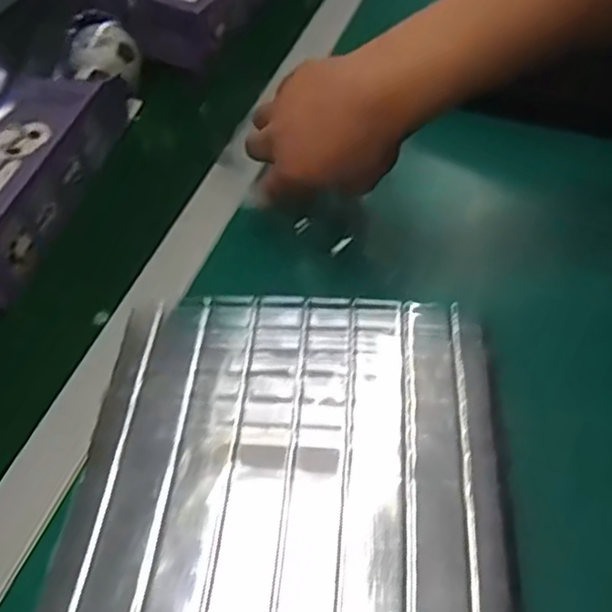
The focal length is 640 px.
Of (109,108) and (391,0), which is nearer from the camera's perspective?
(109,108)

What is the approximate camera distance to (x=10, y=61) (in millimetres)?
770

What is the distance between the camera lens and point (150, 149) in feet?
2.053

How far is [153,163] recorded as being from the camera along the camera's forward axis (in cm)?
63.2

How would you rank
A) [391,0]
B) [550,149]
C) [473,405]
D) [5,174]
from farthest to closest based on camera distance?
[391,0] > [550,149] > [5,174] > [473,405]

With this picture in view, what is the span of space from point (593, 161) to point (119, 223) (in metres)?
0.434

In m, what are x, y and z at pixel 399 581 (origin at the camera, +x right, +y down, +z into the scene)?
(0.036, 0.106, 0.238)

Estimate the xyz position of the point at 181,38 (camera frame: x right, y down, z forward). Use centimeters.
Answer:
(-11.6, -25.5, 64.8)

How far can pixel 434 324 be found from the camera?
0.314 m

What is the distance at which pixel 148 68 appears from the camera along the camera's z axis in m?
0.618

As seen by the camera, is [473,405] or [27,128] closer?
[473,405]

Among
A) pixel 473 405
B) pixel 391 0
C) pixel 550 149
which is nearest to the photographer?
pixel 473 405

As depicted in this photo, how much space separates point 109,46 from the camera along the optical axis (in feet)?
1.971

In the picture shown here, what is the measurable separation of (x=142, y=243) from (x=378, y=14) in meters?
0.564

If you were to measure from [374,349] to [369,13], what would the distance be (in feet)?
2.682

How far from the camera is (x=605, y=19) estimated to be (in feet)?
1.043

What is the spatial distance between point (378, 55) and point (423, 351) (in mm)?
174

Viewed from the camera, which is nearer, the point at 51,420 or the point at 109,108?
the point at 51,420

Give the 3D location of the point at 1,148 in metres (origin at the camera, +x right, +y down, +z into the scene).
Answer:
(-0.212, -0.109, 0.480)

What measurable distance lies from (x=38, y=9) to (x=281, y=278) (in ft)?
1.613

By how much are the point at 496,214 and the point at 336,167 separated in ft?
0.524

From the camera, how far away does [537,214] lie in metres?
0.497

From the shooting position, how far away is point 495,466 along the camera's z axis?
0.858 feet
